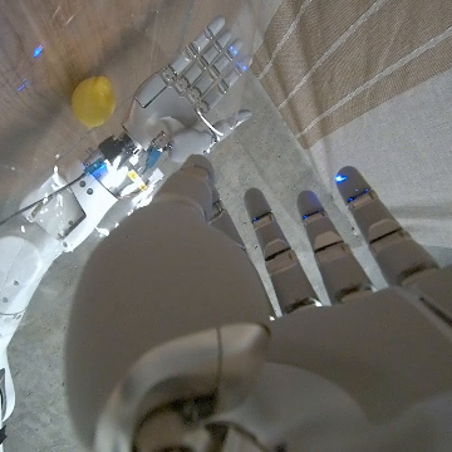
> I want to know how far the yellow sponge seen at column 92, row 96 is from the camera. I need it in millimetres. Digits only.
396
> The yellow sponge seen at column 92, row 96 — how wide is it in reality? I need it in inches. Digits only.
2.4
